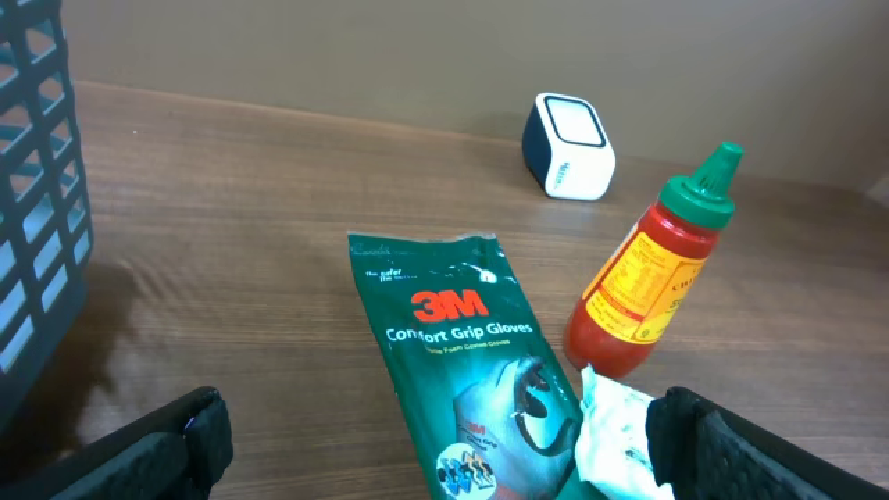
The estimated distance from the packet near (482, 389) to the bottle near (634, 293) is 4.6 inches.
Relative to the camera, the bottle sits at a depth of 11.5 inches.
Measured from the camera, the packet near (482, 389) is 11.1 inches away.
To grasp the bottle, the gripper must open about 1.9 inches.
